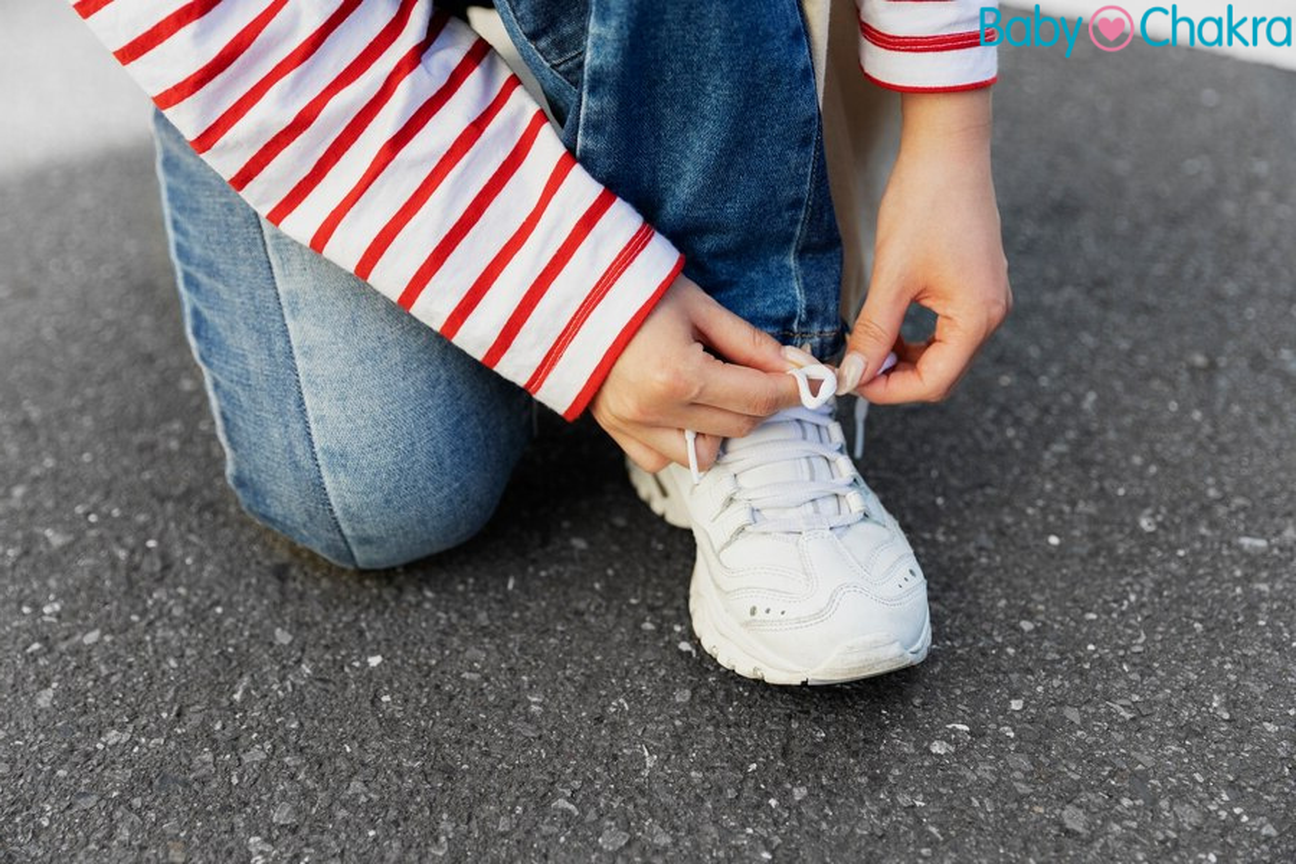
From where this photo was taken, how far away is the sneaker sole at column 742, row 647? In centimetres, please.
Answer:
~96.4 centimetres
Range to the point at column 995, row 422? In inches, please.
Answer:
~46.3 inches
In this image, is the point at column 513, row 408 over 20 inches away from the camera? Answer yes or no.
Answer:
yes
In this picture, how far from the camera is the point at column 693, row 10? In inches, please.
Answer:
~34.9 inches
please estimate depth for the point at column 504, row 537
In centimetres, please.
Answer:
~108.9 centimetres
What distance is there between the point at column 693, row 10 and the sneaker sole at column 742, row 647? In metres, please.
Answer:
~0.327 metres
